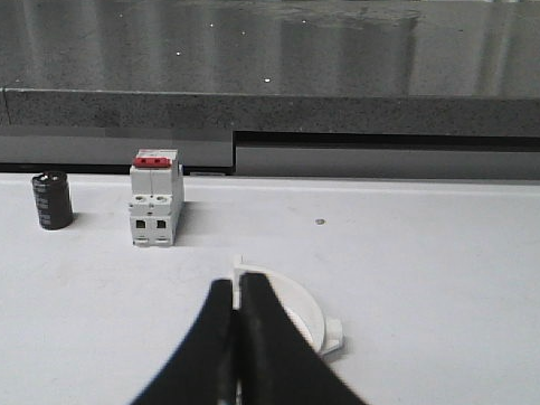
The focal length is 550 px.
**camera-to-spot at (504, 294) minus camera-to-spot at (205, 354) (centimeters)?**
34.8

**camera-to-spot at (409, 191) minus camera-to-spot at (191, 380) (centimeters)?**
49.4

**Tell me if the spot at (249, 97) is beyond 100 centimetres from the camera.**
No

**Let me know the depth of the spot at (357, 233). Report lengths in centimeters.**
50.0

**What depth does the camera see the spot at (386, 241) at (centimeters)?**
49.1

